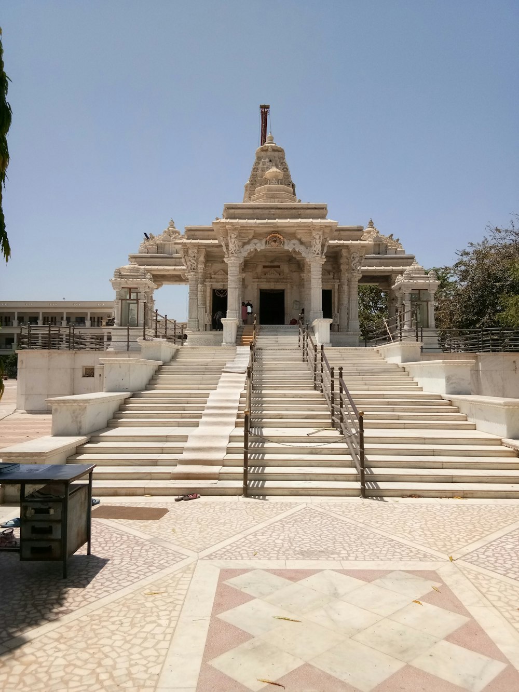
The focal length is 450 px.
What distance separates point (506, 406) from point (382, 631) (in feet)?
20.8

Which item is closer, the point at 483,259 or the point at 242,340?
the point at 242,340

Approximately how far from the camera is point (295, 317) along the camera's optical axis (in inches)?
955

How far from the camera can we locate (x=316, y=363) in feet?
38.8

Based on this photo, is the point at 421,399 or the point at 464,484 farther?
the point at 421,399

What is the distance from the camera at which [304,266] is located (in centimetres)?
2392

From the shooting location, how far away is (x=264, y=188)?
25.7 metres

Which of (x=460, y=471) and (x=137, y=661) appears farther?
(x=460, y=471)

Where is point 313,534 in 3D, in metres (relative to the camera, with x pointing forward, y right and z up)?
(5.28, 0.64, -2.23)

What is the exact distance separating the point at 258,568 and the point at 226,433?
4580mm

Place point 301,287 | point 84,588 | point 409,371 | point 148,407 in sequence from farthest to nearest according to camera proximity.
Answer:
point 301,287
point 409,371
point 148,407
point 84,588

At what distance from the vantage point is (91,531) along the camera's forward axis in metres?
5.26

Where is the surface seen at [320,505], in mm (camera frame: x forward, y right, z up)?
(6453, 883, -2315)

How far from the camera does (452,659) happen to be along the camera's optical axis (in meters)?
2.98

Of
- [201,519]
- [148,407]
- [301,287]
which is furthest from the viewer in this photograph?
[301,287]

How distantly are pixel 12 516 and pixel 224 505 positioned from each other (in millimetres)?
2822

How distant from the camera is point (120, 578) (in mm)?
4129

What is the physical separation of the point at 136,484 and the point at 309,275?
17.6 m

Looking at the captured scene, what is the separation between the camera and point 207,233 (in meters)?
24.1

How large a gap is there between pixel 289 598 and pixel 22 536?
2546mm

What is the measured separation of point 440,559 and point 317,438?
13.4ft

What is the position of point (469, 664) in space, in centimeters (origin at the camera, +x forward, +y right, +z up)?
(293, 138, -209)

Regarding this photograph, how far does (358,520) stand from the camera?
5.80m
